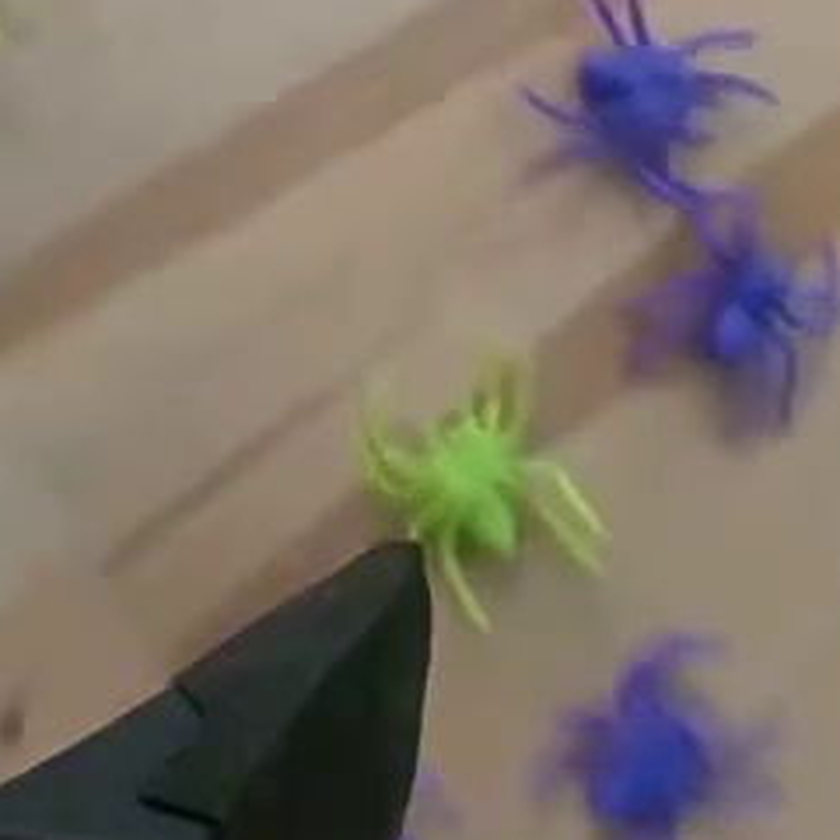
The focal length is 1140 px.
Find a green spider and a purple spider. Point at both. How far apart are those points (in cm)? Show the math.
Green spider: at (470, 481), depth ≈ 13.9 cm
Purple spider: at (645, 757), depth ≈ 14.6 cm
Offset across the image ≈ 4.2 cm
Depth offset = 14.6 − 13.9 = 0.7 cm
Total distance = √(offset across the image² + depth offset²) = √(4.2² + 0.7²) = 4.3 cm
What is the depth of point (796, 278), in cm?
15.9
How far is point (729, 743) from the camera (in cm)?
15.0
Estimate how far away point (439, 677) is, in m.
0.136
